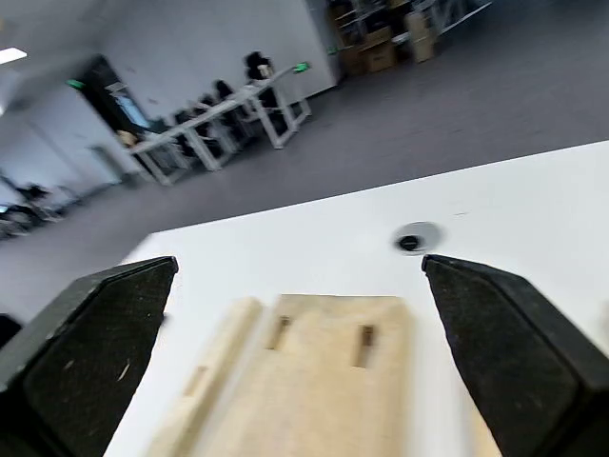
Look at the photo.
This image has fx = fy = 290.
Input: Who's farther from the camera here, pixel <473, 386> or pixel <454, 197>? Tell me briefly.
Output: As for pixel <473, 386> and pixel <454, 197>, the farther away is pixel <454, 197>.
Input: In this image, which is closer: pixel <159, 299> or pixel <479, 194>? Tell me briefly.
Output: Of the two, pixel <159, 299> and pixel <479, 194>, the one nearest the camera is pixel <159, 299>.
Input: Please tell me the depth of pixel <489, 359> as seen from the camera. Report lengths in centimeters. Tell me briefly.
Output: Seen from the camera, pixel <489, 359> lies at a depth of 6.5 centimeters.
Input: Depth of pixel <503, 356> from the viewer (centimeters)? Tell me briefly.
Output: The depth of pixel <503, 356> is 6.0 centimeters.
Input: how far between pixel <479, 194> and pixel <489, 359>
Report lengths in centimeters. Tell me briefly.
Output: The segment joining pixel <479, 194> and pixel <489, 359> has a length of 35.7 centimeters.
Input: Can you estimate how far pixel <473, 386> is from pixel <188, 232> (centimeters)? Tell me briefly.
Output: Taking depth into account, pixel <188, 232> and pixel <473, 386> are 56.6 centimeters apart.
